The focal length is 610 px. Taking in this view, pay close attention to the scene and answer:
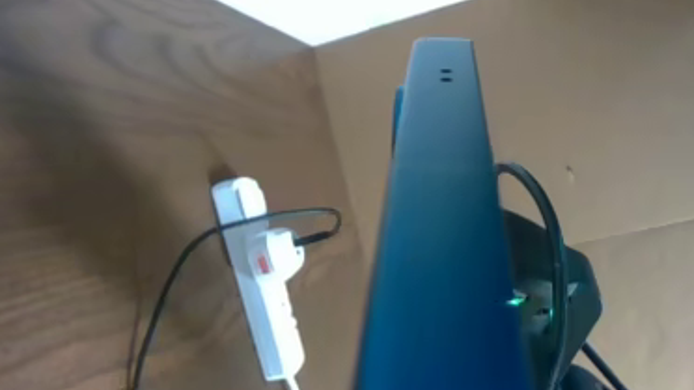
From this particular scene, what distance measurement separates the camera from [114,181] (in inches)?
19.25

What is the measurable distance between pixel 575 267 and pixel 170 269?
36.4cm

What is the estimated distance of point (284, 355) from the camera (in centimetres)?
62.3

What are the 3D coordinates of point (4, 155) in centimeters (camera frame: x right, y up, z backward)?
(-20.4, 2.2, -40.0)

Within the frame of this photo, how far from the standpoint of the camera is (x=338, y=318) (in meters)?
0.85

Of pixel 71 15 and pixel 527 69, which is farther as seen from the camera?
pixel 527 69

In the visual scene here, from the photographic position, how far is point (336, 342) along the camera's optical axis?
0.82m

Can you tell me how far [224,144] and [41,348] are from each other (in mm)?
330

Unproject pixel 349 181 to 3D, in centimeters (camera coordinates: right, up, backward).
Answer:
(0.8, 2.1, -104.2)

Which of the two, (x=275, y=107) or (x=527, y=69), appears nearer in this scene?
(x=275, y=107)

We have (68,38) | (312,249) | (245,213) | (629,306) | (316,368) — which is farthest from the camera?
(629,306)

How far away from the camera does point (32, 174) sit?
0.42 m

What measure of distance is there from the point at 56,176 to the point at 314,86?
61.5cm

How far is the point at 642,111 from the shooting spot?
86.4 centimetres

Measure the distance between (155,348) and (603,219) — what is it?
0.69 meters

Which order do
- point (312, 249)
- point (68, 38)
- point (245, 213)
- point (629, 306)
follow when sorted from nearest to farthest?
point (68, 38) < point (245, 213) < point (312, 249) < point (629, 306)

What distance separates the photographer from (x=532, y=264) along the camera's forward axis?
0.810 feet

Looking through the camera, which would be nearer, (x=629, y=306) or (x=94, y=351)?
(x=94, y=351)

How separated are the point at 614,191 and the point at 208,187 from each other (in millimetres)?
604

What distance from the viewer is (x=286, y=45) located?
935 millimetres

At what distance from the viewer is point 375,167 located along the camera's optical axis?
1.02 meters

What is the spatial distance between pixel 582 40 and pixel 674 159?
225 millimetres

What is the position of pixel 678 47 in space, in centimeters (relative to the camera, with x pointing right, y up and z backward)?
(48.2, 21.7, -84.1)
